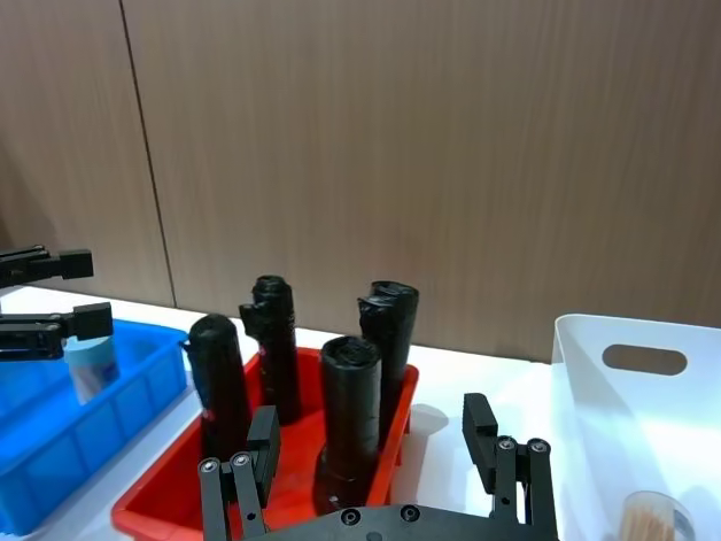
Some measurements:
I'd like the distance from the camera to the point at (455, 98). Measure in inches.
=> Around 20.2 in
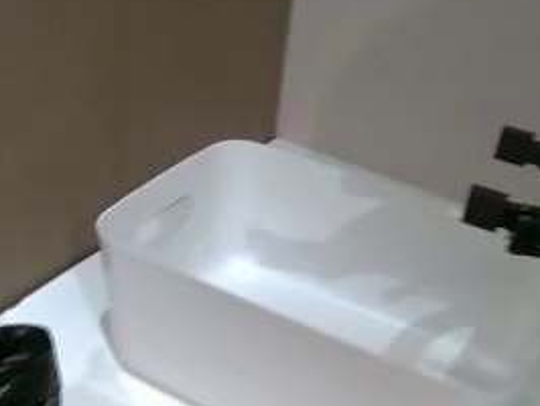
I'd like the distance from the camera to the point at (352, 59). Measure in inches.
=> Around 34.3 in
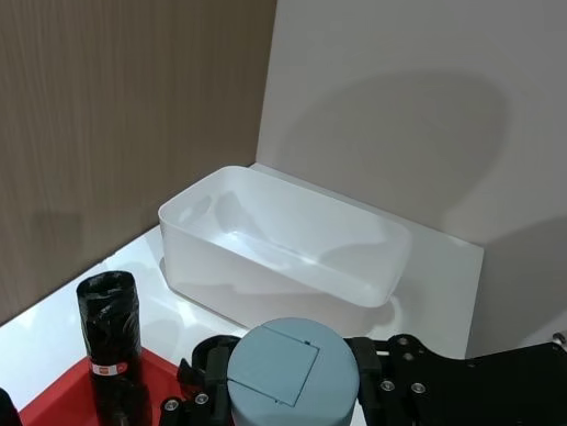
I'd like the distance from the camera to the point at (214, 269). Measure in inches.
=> Around 20.2 in
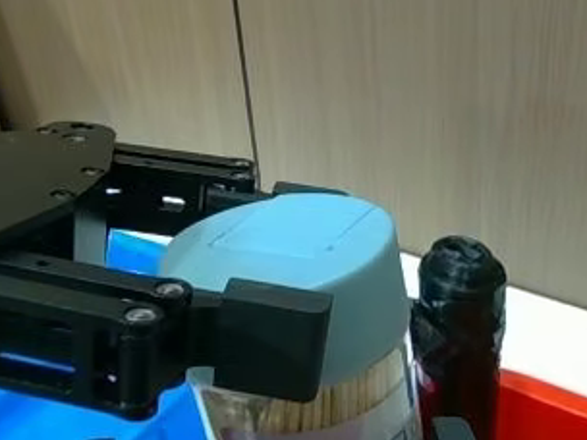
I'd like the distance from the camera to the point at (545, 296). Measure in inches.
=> Around 22.9 in
